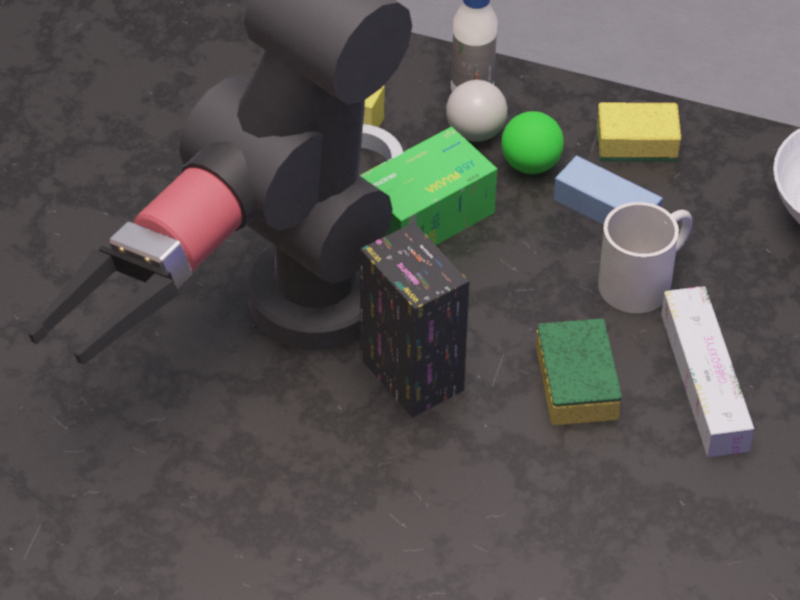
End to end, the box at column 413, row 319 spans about 0.20 m.
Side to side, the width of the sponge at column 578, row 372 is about 0.07 m.
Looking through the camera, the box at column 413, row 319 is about 2.43 m away.
